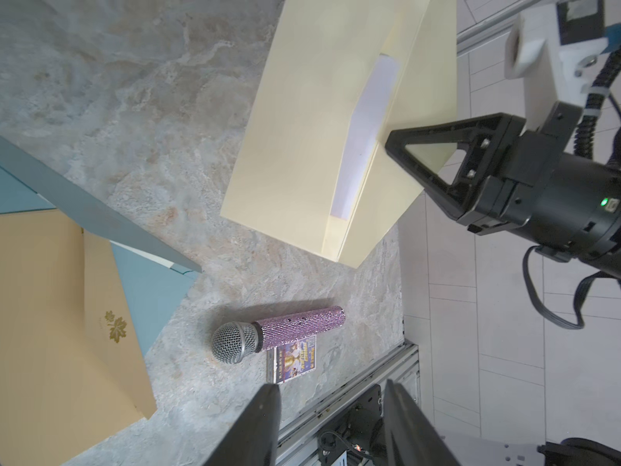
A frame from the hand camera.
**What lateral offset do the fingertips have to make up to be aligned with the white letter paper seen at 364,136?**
1.0 inches right

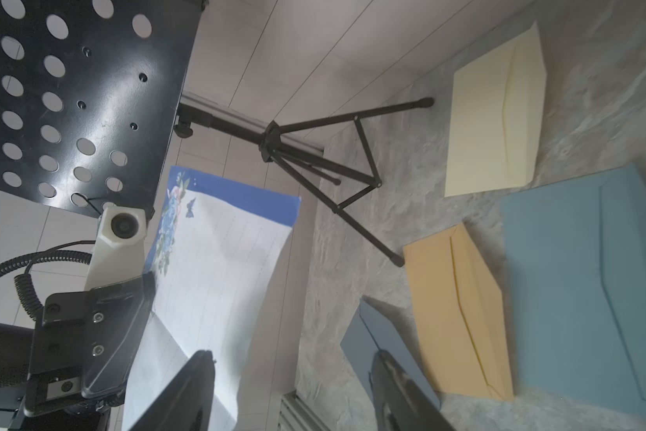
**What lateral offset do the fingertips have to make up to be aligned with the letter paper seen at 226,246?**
1.2 inches left

